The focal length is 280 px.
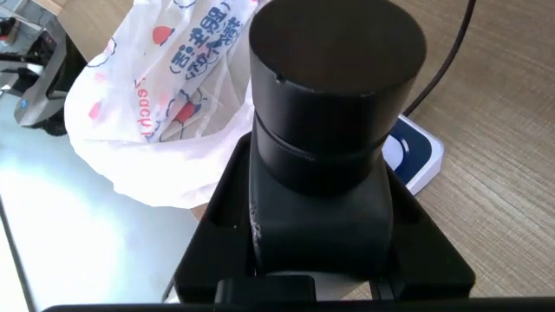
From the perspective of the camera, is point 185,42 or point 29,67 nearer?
point 185,42

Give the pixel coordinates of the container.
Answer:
(334, 78)

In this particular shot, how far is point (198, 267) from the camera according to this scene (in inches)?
2.83

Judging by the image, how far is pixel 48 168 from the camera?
173.3 centimetres

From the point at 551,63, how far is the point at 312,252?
10.09 inches

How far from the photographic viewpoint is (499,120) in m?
0.215

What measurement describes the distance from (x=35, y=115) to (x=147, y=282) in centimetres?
104.8

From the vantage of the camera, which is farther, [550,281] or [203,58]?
[203,58]

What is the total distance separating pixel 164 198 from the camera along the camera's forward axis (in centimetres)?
29.8

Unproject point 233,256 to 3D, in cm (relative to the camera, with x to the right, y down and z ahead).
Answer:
(-1.1, 2.7, 7.5)

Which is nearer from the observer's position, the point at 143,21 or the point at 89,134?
the point at 89,134

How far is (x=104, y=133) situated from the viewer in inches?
11.90

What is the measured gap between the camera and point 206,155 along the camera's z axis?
0.264 metres

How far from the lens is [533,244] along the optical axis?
0.624 feet

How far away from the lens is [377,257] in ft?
0.238

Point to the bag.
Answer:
(166, 95)

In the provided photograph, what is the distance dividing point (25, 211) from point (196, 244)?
91.17 inches

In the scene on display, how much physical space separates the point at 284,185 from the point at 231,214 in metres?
0.025

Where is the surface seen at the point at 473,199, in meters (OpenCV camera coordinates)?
(0.150, 0.035, 0.211)
